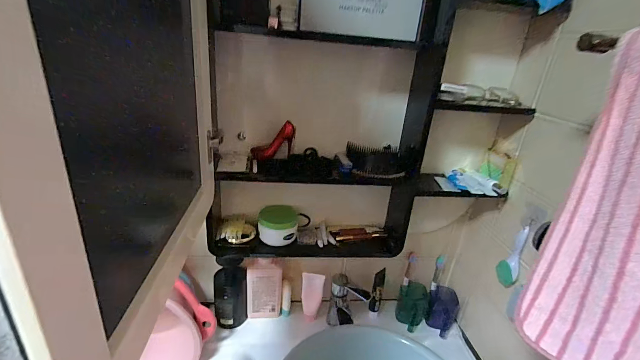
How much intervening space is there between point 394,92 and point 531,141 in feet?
1.012

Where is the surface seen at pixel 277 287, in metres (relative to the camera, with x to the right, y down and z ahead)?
(-0.115, 0.289, 0.853)

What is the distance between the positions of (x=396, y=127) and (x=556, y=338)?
490 mm

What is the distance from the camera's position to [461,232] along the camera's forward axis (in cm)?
88.6

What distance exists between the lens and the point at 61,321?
0.204 m

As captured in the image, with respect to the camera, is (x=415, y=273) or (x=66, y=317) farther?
(x=415, y=273)

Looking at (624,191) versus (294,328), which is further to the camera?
(294,328)

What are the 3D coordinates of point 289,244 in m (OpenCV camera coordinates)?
(-0.074, 0.153, 0.759)

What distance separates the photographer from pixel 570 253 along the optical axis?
0.399 m

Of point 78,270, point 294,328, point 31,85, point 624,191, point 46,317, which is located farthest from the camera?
point 294,328

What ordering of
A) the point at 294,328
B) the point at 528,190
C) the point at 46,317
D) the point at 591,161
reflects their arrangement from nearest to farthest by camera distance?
the point at 46,317 → the point at 591,161 → the point at 528,190 → the point at 294,328

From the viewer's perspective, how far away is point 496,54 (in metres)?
0.762

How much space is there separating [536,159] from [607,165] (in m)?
0.330

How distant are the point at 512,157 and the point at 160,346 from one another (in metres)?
0.955

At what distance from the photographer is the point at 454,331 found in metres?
0.889

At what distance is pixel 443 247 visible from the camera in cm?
91.4

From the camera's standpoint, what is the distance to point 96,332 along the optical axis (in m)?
0.244

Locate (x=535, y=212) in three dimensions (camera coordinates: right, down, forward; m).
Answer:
(0.443, 0.066, 0.652)

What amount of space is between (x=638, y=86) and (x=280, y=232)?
2.061ft

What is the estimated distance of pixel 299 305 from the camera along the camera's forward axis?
2.972 feet

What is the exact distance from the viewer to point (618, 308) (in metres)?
0.338

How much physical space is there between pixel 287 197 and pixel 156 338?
0.509 meters

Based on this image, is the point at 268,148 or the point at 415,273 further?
the point at 415,273
